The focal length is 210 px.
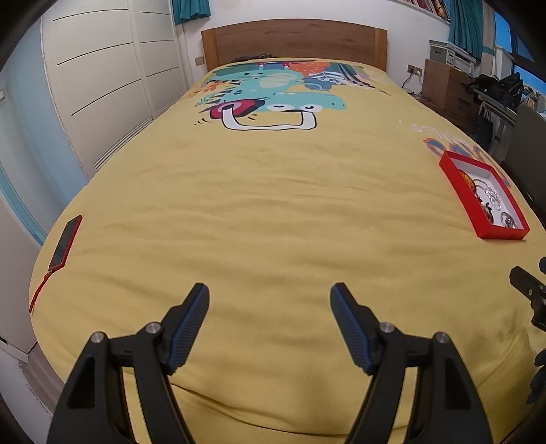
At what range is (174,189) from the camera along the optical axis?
0.344 meters

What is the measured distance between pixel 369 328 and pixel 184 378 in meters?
0.182

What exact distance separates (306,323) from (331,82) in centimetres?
114.9

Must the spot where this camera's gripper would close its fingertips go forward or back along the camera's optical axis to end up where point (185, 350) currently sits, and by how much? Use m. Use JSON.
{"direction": "back", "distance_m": 0.057}

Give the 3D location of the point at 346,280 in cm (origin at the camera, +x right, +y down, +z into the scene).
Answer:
(8.2, 5.4, 21.0)

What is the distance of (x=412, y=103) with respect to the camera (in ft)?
2.350

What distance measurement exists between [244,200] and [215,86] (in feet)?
3.339

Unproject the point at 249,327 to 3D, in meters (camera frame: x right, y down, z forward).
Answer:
(-0.020, 0.096, 0.191)

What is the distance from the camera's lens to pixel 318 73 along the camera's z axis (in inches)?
40.16

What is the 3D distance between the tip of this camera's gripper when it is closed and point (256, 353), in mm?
93

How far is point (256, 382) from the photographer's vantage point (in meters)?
0.154

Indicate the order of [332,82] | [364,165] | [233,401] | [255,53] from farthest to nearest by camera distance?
1. [255,53]
2. [332,82]
3. [364,165]
4. [233,401]

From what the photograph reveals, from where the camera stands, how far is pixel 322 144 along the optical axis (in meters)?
0.384

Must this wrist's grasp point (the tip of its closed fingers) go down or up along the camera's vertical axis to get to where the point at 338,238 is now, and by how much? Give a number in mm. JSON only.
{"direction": "up", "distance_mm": 24}

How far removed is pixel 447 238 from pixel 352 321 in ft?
0.857

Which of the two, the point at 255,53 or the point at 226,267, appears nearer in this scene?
the point at 226,267

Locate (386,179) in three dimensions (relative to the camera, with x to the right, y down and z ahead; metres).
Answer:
(0.195, -0.086, 0.306)

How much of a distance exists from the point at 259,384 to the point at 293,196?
0.798ft

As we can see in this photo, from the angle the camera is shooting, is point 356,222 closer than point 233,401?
No

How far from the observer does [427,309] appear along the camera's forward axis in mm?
167

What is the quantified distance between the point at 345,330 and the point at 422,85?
7.683 feet

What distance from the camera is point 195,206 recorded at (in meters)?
0.307

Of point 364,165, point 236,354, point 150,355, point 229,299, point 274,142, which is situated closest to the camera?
point 150,355

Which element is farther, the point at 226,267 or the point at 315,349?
the point at 226,267

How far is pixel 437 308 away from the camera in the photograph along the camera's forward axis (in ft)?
0.538

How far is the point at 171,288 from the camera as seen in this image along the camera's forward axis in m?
0.221

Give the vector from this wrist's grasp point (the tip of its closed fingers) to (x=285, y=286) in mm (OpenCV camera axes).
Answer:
(17, 24, 85)
